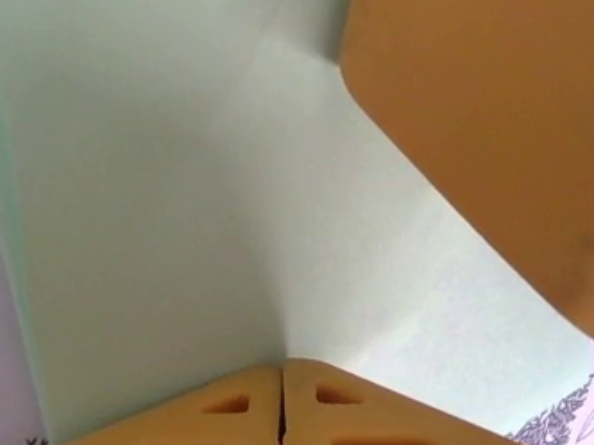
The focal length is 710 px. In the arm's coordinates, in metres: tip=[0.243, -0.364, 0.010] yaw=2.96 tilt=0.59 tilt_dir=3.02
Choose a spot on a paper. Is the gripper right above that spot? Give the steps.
Paper: pixel (167, 174)
Going straight down, the gripper lands at: (276, 392)
Gap right in the picture: about -0.013 m
Gap up in the picture: about 0.037 m
Picture right, in the arm's axes = (cos(yaw), sin(yaw)) = (cos(2.96), sin(2.96)) = (-0.984, 0.181)
Picture up, in the arm's axes = (-sin(yaw), cos(yaw)) = (-0.181, -0.984)
Move = gap right * picture right + gap up * picture up = -0.013 * (-0.984, 0.181) + 0.037 * (-0.181, -0.984) = (0.006, -0.039) m
New position = tip + move = (0.243, -0.364) + (0.006, -0.039) = (0.249, -0.403) m
Distance to move = sqrt(0.006^2 + (-0.039)^2) = 0.039 m
Lined up (within 0.02 m)? 0.039 >= 0.02, so no
